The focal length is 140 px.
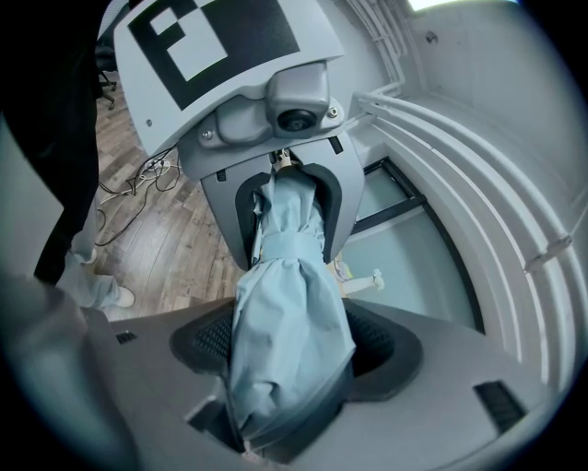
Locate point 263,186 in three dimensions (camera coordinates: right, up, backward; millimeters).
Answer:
(-25, 39, -107)

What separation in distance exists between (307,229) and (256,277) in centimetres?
5.2

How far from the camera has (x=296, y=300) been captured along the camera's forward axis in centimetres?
7.3

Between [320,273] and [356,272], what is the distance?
1582 mm

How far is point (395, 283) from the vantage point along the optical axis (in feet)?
3.769

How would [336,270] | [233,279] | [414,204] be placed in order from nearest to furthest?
1. [336,270]
2. [233,279]
3. [414,204]

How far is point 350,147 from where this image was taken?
2.99 inches

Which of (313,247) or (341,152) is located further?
(313,247)

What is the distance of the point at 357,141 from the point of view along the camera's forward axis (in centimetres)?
184.3

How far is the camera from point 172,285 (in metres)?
0.707

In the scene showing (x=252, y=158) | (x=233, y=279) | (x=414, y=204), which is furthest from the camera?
(x=414, y=204)

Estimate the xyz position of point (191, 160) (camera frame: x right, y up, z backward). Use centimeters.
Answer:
(-6.1, 4.4, -6.6)

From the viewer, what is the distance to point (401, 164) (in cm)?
139.9

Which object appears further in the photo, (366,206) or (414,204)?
(366,206)

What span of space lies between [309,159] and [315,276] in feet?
0.242

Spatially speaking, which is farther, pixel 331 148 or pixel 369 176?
pixel 369 176

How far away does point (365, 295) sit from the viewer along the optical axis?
1289mm

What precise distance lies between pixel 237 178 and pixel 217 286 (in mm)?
1112

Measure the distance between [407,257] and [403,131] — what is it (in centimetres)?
154.1

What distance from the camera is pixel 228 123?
55 mm

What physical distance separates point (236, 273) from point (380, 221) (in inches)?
62.95

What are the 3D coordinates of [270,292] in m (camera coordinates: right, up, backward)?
(-0.013, -0.032, -0.075)

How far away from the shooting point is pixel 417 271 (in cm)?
105.0
